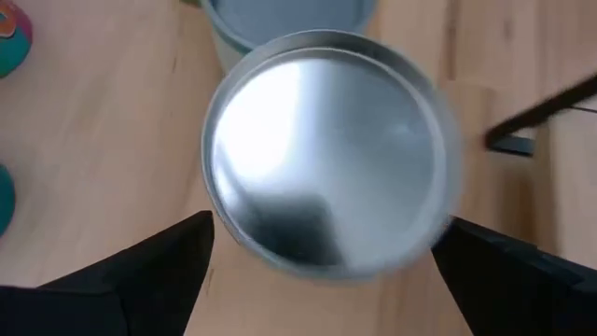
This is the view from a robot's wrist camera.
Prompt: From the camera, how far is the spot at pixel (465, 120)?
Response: I'd estimate 189 millimeters.

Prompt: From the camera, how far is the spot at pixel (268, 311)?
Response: I'd estimate 156 millimeters.

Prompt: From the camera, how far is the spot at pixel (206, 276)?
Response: I'd estimate 158 millimeters.

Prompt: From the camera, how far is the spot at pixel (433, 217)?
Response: I'd estimate 76 millimeters.

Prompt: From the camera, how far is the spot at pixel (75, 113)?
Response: I'd estimate 173 millimeters.

